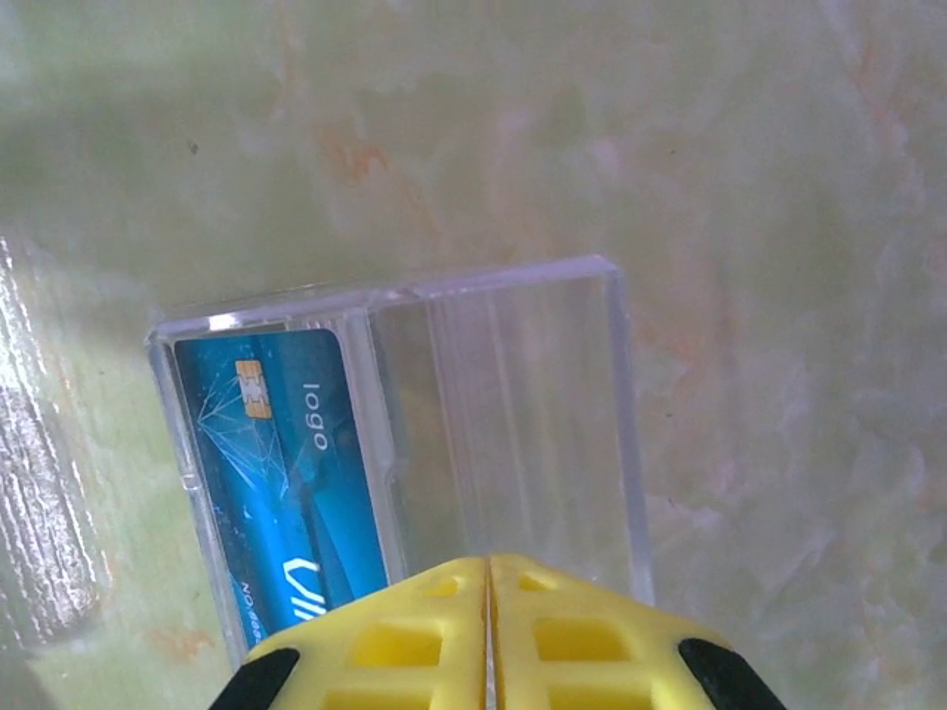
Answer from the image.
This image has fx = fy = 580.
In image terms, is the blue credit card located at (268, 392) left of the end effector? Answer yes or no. Yes
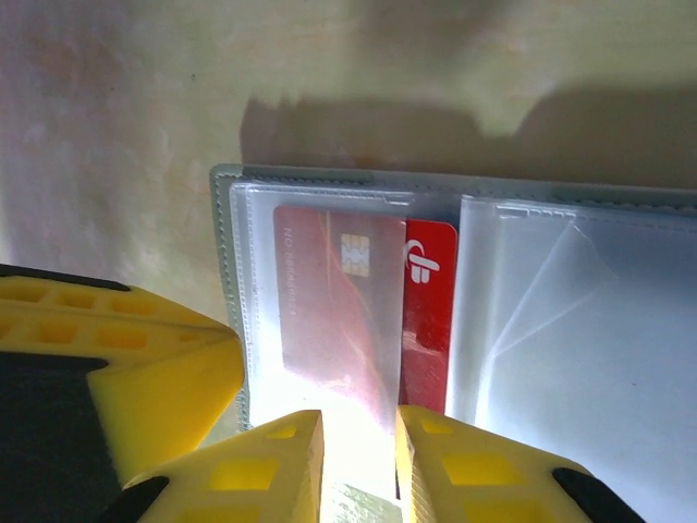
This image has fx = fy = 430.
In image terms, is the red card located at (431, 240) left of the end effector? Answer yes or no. No
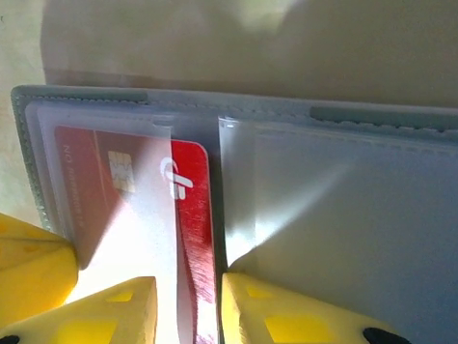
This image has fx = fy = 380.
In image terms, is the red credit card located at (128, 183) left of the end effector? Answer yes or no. Yes
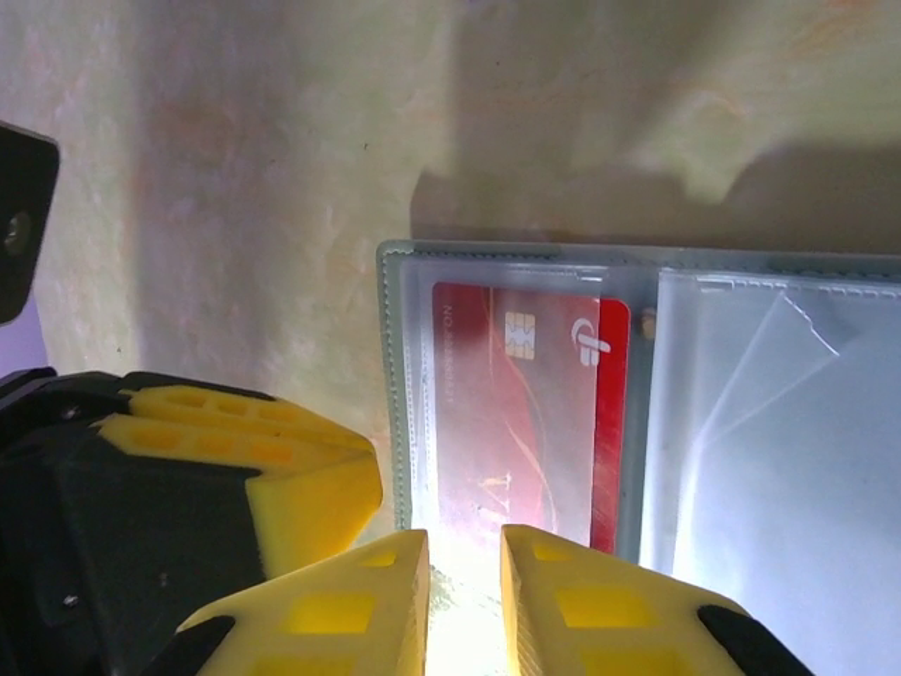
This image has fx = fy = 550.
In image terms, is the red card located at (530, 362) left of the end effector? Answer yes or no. No
